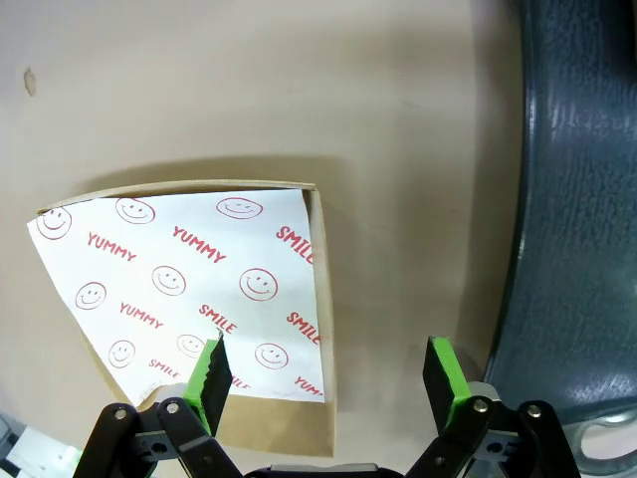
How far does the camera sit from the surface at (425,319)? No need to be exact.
6 in
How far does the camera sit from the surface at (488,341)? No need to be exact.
6 in
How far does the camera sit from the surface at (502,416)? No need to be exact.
3 in
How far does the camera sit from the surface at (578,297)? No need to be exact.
5 in
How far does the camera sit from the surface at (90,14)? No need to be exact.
4 in
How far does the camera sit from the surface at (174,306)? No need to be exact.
7 in
